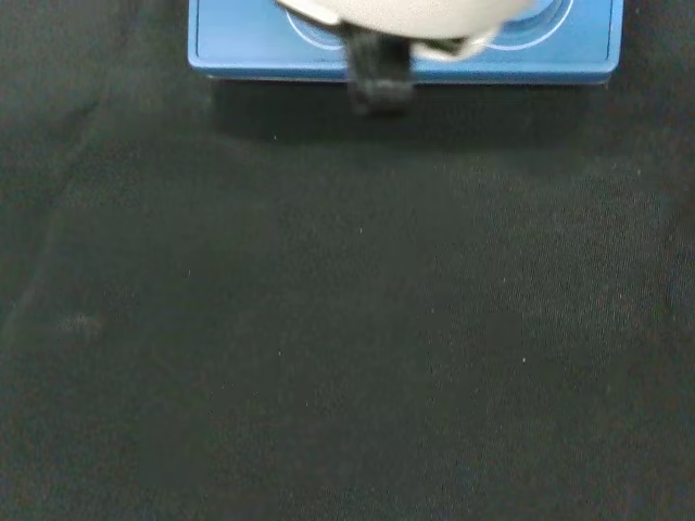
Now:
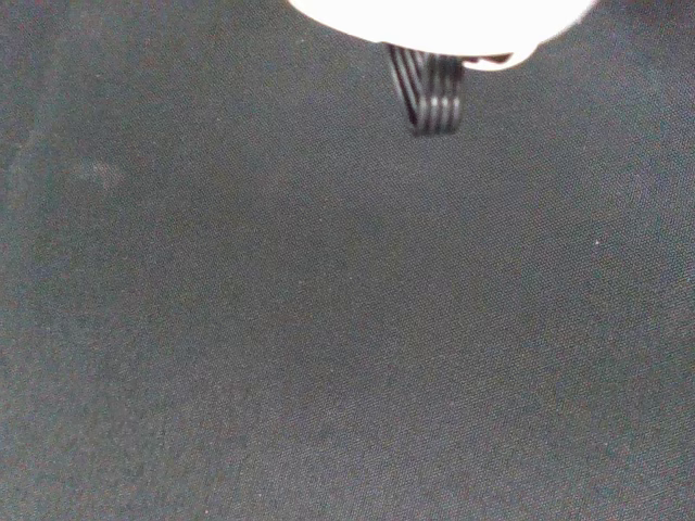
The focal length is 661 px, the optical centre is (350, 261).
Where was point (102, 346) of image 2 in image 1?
[77, 488]
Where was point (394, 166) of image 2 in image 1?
[348, 302]
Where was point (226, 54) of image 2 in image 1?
[200, 217]
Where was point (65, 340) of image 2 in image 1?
[42, 484]
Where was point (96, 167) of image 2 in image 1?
[79, 319]
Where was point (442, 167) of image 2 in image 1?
[390, 301]
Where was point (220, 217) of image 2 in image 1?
[192, 357]
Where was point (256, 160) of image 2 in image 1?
[225, 304]
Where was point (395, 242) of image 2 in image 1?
[352, 370]
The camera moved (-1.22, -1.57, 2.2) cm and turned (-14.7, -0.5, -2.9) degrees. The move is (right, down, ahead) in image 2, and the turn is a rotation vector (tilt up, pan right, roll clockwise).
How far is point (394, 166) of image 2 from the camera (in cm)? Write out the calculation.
Same point in image 1: (348, 302)
Lens distortion: small
Corrected for the turn = (348, 302) rotated by (14.7, 0.5, 2.9) degrees = (356, 131)
Shift in x = 356 - 394 = -38 px
Pixels from centre = 356 - 350 = 6 px
Depth = (focal length × move right - pixels from centre × move ahead) / shift = (661 × (-1.22) - 6 × 2.2) / (-38) = (-806.42 - 13.2) / (-38) = -819.62 / (-38) = 21.6 cm
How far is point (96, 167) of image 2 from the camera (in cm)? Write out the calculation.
Same point in image 1: (79, 319)
Lens distortion: small
Corrected for the turn = (79, 319) rotated by (14.7, 0.5, 2.9) degrees = (84, 134)
Shift in y = 134 - 167 = -33 px
Pixels from centre = 134 - 261 = -127 px
Depth = (focal length × move down - pixels from centre × move ahead) / shift = (661 × (-1.57) - (-127) × 2.2) / (-33) = (-1037.77 - (-279.4)) / (-33) = -758.37 / (-33) = 23.0 cm
